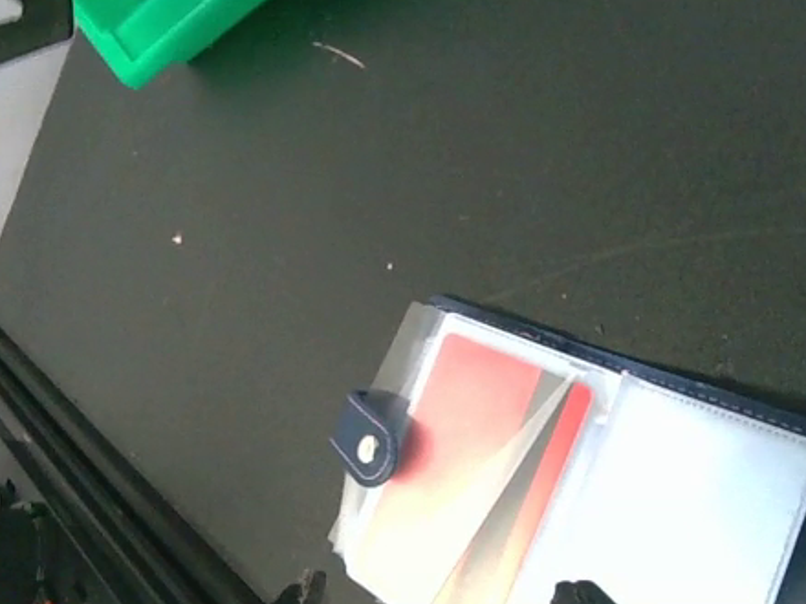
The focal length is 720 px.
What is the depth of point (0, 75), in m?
0.557
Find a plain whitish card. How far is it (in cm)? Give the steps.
Position in the image: (693, 500)
Endpoints: (573, 507), (781, 580)
Apparent size = √((781 - 573)² + (580 - 507)²) = 220 px
True size ≈ 5.5 cm
Distance from the camera = focal length × true size / apparent size = 720 × 5.5 / 220 = 18.0 cm
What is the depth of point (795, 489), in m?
0.168
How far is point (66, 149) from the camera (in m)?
0.493
